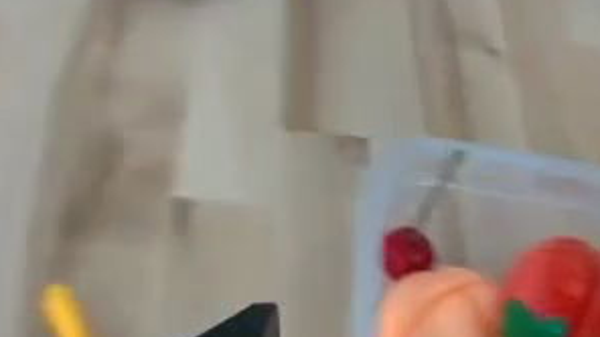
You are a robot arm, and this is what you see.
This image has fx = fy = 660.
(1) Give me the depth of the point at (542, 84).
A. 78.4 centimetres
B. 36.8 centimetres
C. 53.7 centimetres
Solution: B.
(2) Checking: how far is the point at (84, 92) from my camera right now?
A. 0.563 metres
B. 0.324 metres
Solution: B.
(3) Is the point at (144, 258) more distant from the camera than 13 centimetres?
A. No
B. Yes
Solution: B.
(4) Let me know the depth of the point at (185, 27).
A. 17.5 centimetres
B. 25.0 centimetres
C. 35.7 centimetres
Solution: C.
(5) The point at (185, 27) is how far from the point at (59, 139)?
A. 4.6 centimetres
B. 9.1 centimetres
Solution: B.
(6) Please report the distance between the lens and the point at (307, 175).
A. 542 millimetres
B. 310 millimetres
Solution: B.
